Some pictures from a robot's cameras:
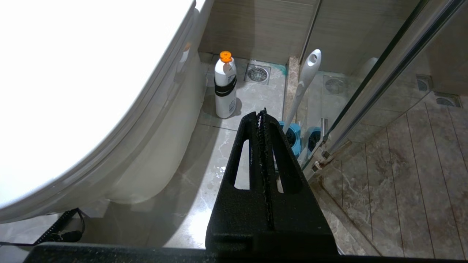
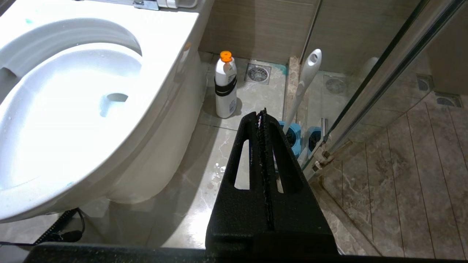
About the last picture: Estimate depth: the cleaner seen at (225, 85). 0.700 meters
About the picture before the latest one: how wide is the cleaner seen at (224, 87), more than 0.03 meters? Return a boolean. True
